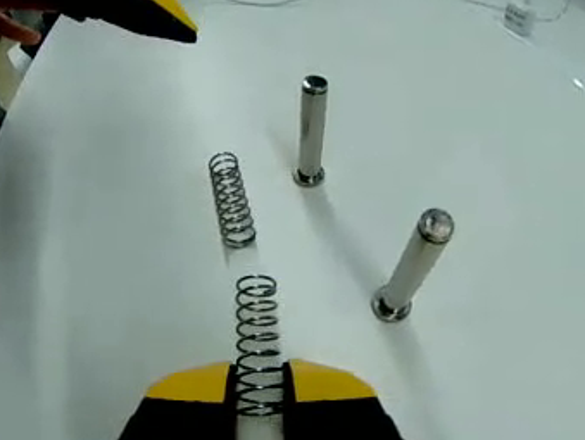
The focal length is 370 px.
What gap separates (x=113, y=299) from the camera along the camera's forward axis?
5.78 inches

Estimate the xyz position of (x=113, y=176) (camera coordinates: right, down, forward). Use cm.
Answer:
(-10.4, -2.4, 19.3)

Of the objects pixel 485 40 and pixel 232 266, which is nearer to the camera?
pixel 232 266

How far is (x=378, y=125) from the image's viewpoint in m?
0.226

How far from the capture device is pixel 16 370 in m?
0.119

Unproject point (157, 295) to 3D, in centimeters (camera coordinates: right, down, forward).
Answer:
(-5.8, 3.4, 15.0)

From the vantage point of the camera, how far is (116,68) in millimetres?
276

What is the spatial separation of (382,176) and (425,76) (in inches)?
5.21

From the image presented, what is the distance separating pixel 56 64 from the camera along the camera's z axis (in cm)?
29.2

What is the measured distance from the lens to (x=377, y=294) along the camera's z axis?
0.154 meters

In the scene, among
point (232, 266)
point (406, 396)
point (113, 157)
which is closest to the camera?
point (406, 396)

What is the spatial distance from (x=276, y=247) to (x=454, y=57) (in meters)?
0.265

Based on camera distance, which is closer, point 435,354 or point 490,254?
point 435,354

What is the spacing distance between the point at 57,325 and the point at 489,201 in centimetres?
23.2

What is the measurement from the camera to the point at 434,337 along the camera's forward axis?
0.141 metres

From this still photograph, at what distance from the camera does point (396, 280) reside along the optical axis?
13.0 cm

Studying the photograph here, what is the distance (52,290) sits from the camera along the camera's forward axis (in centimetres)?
14.6

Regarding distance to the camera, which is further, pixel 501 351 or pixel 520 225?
pixel 520 225

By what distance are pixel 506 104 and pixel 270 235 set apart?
228 mm

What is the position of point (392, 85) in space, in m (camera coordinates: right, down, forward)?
(0.078, -0.101, 0.258)

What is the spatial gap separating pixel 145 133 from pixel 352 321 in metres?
0.170

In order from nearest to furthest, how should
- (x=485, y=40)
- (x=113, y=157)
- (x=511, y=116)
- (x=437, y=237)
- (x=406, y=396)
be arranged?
(x=437, y=237), (x=406, y=396), (x=113, y=157), (x=511, y=116), (x=485, y=40)

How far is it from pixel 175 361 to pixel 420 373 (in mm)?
97
